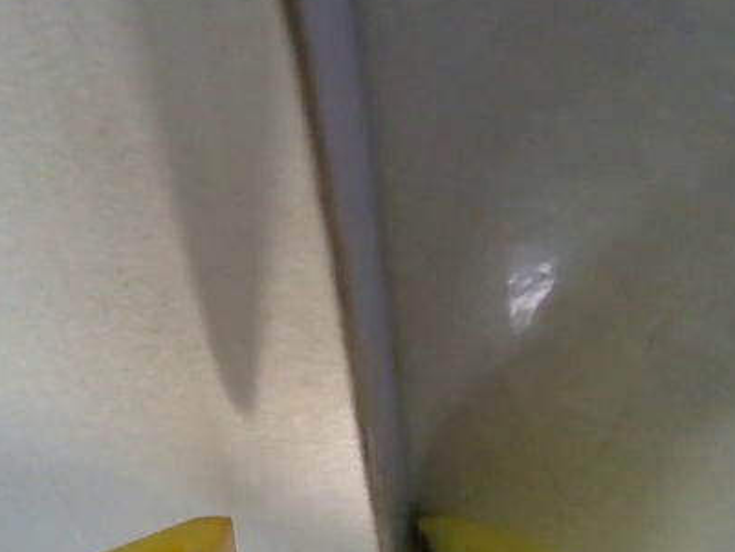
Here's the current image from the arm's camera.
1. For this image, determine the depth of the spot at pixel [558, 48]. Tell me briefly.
5.1 cm, roughly.
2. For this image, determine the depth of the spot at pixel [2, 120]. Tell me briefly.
7.0 cm, roughly.
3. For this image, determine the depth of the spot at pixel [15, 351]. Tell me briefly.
9.5 cm, roughly.
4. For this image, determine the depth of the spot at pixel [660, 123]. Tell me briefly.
5.2 cm, roughly.
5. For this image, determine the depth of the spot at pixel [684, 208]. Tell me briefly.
5.5 cm, roughly.
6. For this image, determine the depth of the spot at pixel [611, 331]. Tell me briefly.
6.4 cm, roughly.
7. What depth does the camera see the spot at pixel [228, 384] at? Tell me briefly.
Close to 8.4 cm.
